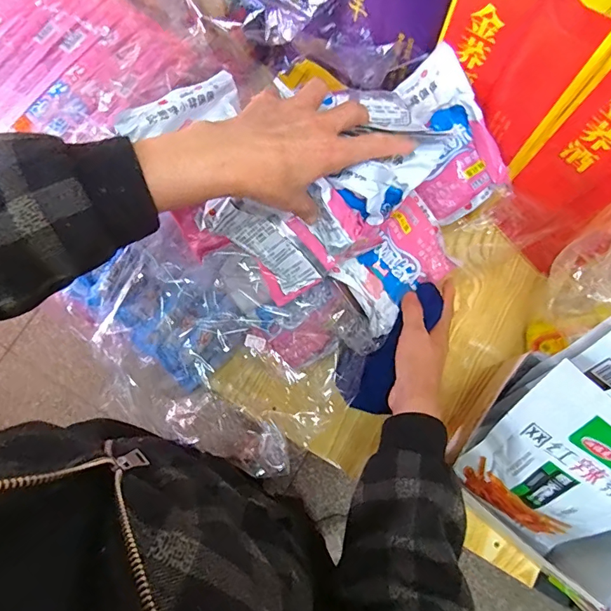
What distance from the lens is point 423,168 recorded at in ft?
1.307

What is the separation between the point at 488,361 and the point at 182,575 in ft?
1.538

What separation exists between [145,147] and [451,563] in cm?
37.2

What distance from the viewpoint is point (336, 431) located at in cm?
55.8

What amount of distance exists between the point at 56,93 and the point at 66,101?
12 millimetres

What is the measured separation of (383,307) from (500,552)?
1.053 ft

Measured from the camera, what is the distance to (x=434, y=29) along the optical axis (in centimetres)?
43.2

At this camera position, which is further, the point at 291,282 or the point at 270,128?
the point at 291,282

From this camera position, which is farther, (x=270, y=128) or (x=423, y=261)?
(x=423, y=261)

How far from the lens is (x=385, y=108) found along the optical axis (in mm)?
412

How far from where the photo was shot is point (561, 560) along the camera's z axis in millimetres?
486

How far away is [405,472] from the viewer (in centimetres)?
37.0

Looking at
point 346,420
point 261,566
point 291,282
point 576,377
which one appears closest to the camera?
point 261,566

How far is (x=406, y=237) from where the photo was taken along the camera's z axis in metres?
0.515

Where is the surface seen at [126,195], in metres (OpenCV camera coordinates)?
(-0.114, -0.070, 0.282)

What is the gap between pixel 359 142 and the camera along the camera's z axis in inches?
13.72

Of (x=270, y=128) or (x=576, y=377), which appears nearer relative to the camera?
(x=270, y=128)

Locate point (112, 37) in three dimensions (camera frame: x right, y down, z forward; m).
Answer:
(-0.224, -0.310, 0.511)

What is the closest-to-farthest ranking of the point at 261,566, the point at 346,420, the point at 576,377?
the point at 261,566 < the point at 576,377 < the point at 346,420

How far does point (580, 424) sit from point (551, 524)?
0.525ft

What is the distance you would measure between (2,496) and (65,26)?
1.761 feet

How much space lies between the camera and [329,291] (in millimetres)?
510

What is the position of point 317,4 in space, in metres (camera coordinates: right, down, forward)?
(0.011, -0.272, 0.399)
